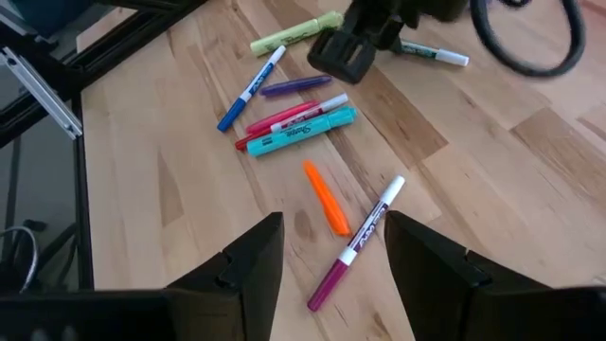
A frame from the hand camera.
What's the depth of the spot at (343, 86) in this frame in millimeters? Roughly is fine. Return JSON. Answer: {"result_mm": 346}
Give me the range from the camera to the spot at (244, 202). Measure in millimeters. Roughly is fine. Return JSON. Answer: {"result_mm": 327}
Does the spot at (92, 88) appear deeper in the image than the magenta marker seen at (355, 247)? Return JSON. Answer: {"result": true}
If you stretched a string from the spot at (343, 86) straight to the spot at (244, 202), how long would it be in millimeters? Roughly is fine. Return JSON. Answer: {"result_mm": 168}
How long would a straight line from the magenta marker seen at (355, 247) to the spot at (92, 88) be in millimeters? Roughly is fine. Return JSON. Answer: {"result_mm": 545}
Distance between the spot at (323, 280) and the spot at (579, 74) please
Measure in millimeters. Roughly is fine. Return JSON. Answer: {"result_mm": 284}
